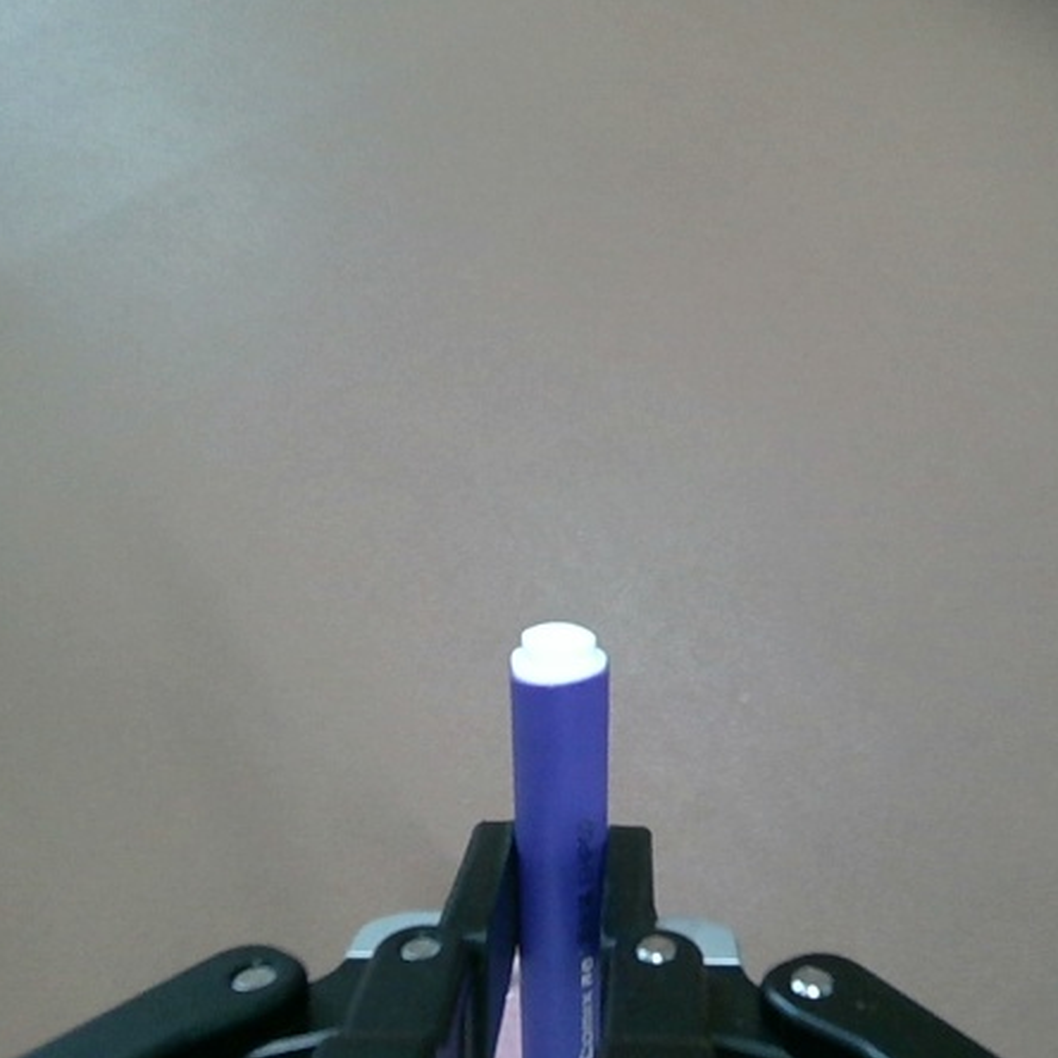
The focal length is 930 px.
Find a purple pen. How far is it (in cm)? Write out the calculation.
Position in the image: (558, 668)
Opposite edges: (520, 859), (601, 859)
Size in the image = 601 - 520 = 81 px
Actual size ~ 1.3 cm
Distance = focal length * actual size / size in the image = 930 * 1.3 / 81 = 14.9 cm
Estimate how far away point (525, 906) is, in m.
0.151
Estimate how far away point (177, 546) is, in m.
0.315
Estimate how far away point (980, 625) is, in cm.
31.3
